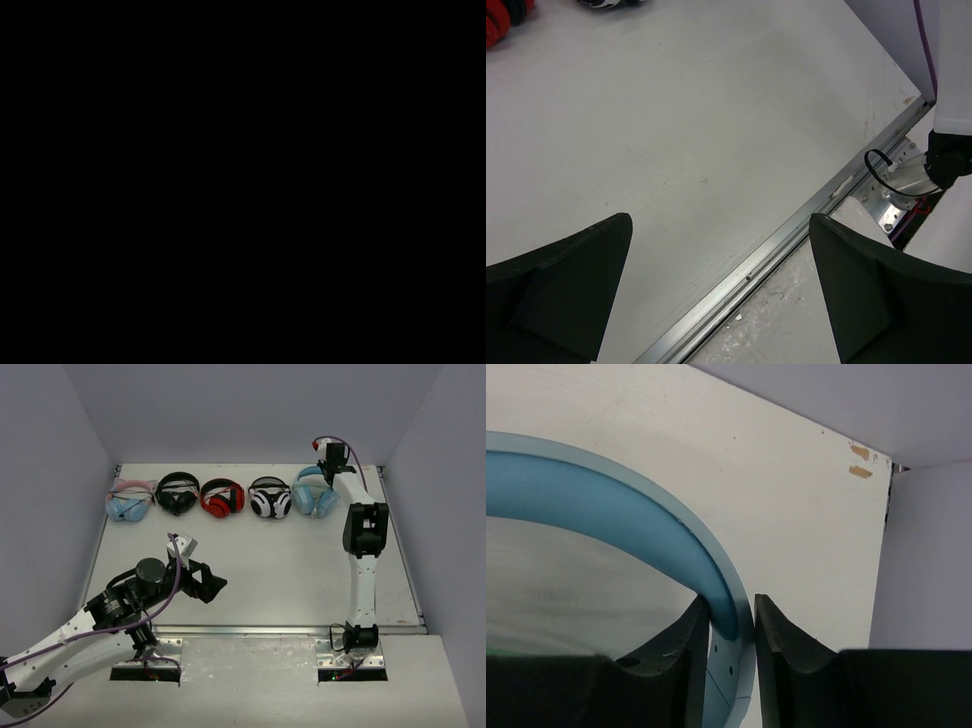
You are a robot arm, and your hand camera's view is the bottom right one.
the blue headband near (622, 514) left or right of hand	left
